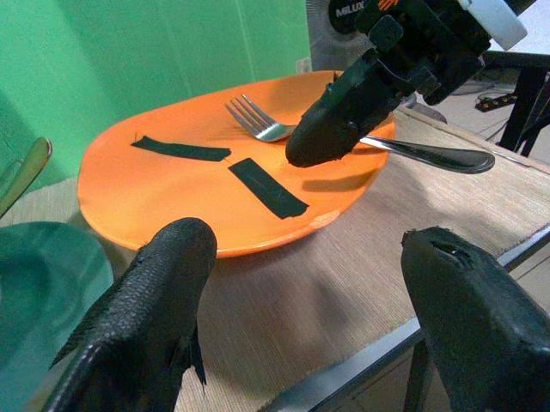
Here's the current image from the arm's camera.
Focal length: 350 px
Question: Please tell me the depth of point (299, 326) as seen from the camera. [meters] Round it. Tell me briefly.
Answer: Relative to the camera, point (299, 326) sits at a depth of 0.20 meters.

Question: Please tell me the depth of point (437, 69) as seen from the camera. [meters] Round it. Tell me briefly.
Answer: Relative to the camera, point (437, 69) sits at a depth of 0.15 meters.

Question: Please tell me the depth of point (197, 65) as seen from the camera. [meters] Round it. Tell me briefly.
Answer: Relative to the camera, point (197, 65) sits at a depth of 0.37 meters.

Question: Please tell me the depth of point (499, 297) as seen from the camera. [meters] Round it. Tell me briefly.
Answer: Relative to the camera, point (499, 297) sits at a depth of 0.06 meters.

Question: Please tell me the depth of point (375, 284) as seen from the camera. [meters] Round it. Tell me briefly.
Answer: Relative to the camera, point (375, 284) sits at a depth of 0.21 meters.

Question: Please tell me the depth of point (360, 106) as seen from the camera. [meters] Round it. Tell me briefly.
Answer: Relative to the camera, point (360, 106) sits at a depth of 0.17 meters.

